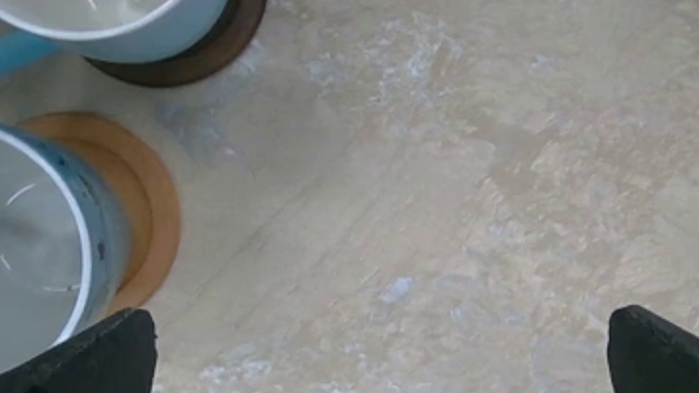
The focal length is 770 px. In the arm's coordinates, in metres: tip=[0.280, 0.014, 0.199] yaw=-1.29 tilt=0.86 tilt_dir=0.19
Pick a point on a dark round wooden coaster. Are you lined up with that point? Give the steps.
Dark round wooden coaster: at (241, 18)
Where the gripper would land, going straight down: (341, 258)
Offset right in the picture ≈ -0.043 m
Offset up in the picture ≈ 0.101 m
Picture right, in the arm's axes = (cos(yaw), sin(yaw)) = (cos(-1.29), sin(-1.29)) = (0.277, -0.961)
Picture up, in the arm's axes = (-sin(yaw), cos(yaw)) = (0.961, 0.277)
Move = offset right × picture right + offset up × picture up = -0.043 × (0.277, -0.961) + 0.101 × (0.961, 0.277) = (0.085, 0.069) m
Target = tip + move = (0.280, 0.014) + (0.085, 0.069) = (0.365, 0.083) m
Length of the move = √(0.085² + 0.069²) = 0.109 m
Lined up (within 0.02 m)? 0.109 ≥ 0.02, so no
